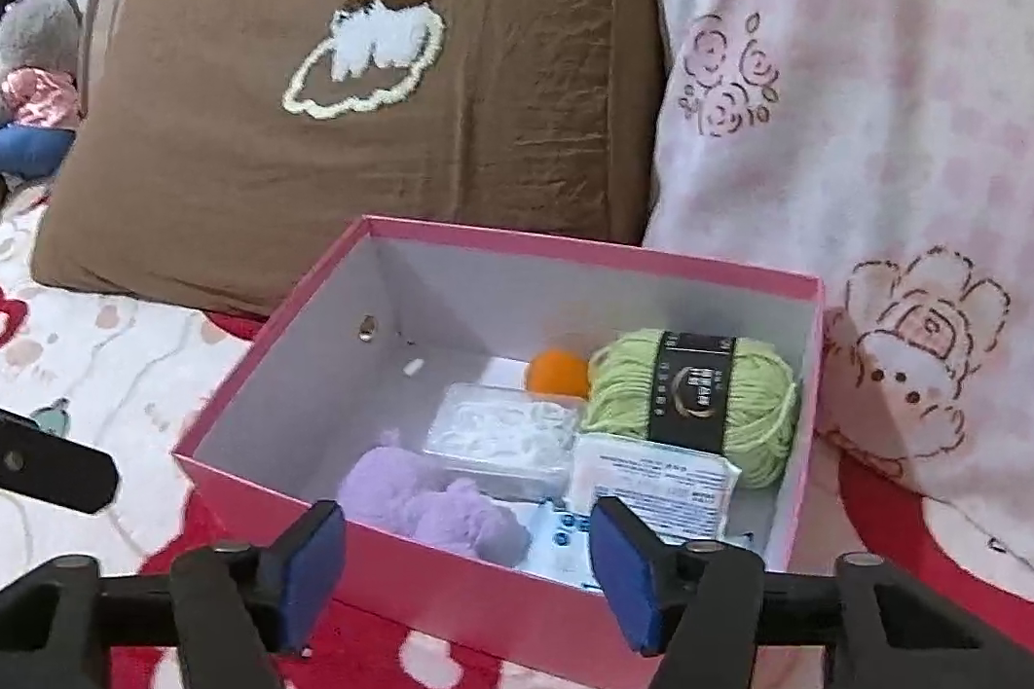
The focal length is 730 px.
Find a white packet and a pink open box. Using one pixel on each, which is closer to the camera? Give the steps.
White packet: at (650, 480), depth ≈ 35.0 cm
Pink open box: at (261, 393), depth ≈ 39.0 cm
Compare the depths: 35.0 < 39.0
Closer: white packet
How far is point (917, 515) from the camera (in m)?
0.341
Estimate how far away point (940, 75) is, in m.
0.276
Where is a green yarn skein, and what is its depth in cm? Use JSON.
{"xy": [700, 403], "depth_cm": 35.5}
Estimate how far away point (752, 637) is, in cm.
7.1
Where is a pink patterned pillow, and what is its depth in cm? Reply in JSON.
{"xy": [951, 164], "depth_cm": 28.8}
